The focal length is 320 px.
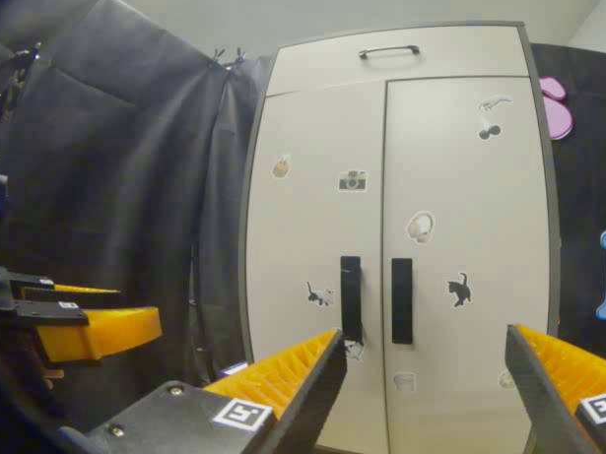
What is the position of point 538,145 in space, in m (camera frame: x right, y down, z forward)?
(0.339, -0.138, 0.355)

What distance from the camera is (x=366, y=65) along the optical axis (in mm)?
512

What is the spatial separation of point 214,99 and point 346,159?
0.80m

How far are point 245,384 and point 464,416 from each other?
42.8 centimetres

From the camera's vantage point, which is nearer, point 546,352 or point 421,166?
point 546,352

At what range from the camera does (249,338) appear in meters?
0.52

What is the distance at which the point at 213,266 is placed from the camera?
936 millimetres

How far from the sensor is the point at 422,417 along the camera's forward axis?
379 mm

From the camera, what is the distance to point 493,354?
349 millimetres

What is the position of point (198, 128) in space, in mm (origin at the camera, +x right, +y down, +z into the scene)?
(-374, -349, 983)

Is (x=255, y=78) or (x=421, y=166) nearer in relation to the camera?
(x=421, y=166)

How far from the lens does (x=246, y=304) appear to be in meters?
0.53

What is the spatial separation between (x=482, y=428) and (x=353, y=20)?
247.3 cm

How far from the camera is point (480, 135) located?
1.297ft

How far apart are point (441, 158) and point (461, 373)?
363mm

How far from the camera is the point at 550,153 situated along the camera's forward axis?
0.35 meters

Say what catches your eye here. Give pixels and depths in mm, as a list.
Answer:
- cabinet (398, 233): 429 mm

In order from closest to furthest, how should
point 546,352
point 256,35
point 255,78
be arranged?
point 546,352, point 255,78, point 256,35
